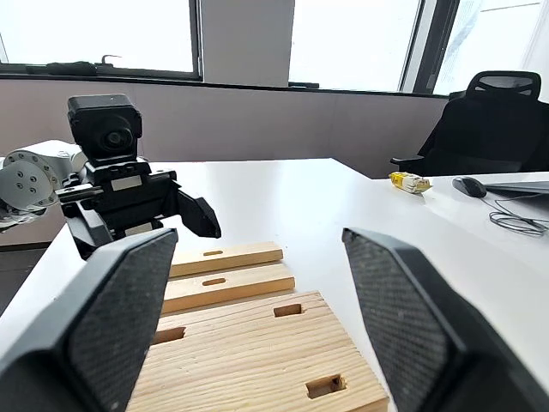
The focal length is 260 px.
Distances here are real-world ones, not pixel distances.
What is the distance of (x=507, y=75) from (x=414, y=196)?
117.5 centimetres

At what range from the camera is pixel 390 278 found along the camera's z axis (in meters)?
0.071

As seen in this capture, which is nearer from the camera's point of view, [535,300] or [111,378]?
[111,378]

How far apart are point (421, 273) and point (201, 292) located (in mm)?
293

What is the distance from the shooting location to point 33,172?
0.276m

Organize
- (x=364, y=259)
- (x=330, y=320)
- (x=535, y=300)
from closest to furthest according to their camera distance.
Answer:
(x=364, y=259), (x=330, y=320), (x=535, y=300)

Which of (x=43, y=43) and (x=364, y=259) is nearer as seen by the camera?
(x=364, y=259)

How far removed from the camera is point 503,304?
355 millimetres

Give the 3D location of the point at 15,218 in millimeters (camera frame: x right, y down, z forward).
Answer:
(-283, -2, 287)

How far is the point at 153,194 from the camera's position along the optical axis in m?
0.240

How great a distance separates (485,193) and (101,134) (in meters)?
0.880

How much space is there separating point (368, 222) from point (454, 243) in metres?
0.156

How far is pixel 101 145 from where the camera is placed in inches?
8.92

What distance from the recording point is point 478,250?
475mm

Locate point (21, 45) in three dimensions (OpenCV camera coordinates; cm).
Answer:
(-107.0, -75.5, 108.5)

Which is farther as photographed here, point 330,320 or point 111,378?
point 330,320

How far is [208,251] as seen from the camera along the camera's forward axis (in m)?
0.395

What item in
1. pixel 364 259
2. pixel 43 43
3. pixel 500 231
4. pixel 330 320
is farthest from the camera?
pixel 43 43

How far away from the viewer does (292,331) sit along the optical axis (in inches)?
10.65

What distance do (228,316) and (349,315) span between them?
0.495 feet

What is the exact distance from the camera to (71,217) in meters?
0.195

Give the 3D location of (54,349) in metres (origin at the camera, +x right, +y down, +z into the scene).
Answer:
(-0.038, 0.023, 0.046)

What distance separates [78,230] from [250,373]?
179 millimetres
